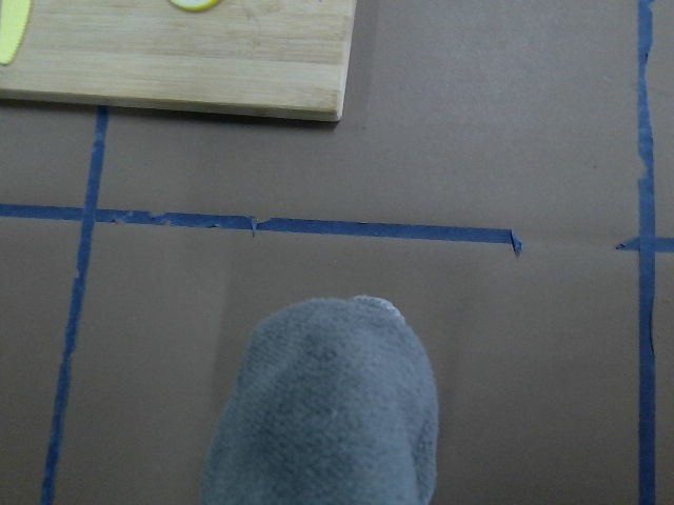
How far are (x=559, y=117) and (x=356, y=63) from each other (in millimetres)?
151

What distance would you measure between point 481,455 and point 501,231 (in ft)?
0.49

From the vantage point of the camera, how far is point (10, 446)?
1.140 feet

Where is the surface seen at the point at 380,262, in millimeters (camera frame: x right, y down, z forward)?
(30, 8, 341)

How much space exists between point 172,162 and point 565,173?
28.3 cm

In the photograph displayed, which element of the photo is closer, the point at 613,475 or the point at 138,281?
the point at 613,475

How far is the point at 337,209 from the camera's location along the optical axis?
0.35m

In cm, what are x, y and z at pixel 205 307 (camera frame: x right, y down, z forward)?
(-9.5, 4.1, 34.8)

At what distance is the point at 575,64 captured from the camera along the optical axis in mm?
347

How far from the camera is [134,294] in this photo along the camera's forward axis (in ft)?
1.16

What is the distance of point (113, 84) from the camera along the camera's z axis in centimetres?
36.2

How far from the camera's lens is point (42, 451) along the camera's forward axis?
34.5 centimetres

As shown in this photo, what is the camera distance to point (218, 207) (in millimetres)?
357

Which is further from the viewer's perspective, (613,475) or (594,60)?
(594,60)

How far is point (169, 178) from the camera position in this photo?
364mm

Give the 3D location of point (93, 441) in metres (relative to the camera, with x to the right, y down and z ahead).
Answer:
(-0.173, 0.135, 0.343)

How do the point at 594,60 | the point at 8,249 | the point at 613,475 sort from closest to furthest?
1. the point at 613,475
2. the point at 594,60
3. the point at 8,249

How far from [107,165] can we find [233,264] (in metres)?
0.13

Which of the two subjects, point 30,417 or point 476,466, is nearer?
point 476,466

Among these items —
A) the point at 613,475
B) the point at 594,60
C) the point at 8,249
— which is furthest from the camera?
the point at 8,249

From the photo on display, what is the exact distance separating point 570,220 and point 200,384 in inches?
11.01

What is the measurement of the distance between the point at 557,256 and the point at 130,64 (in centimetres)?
33.7

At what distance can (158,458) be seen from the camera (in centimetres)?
33.7
